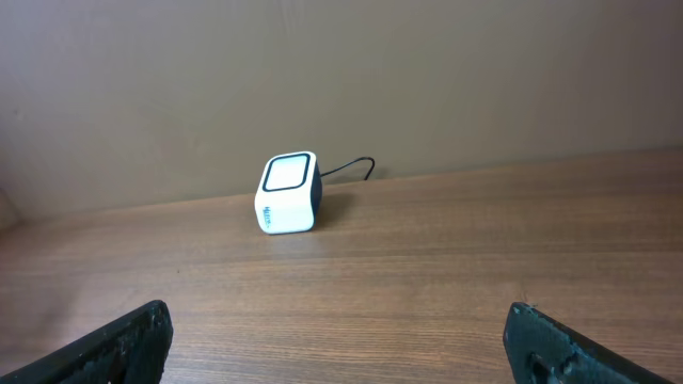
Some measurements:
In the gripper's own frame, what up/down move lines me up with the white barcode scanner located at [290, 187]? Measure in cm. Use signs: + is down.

14.2

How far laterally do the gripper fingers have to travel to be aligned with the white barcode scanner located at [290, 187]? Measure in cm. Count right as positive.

-7.5

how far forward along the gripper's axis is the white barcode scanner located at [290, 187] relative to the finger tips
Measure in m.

0.407

